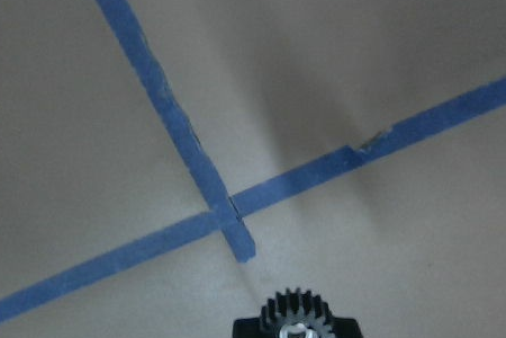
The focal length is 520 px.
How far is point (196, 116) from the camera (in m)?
0.195
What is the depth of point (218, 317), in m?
0.220
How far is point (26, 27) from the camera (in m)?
0.190
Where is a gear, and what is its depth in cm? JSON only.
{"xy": [295, 321], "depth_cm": 14.2}
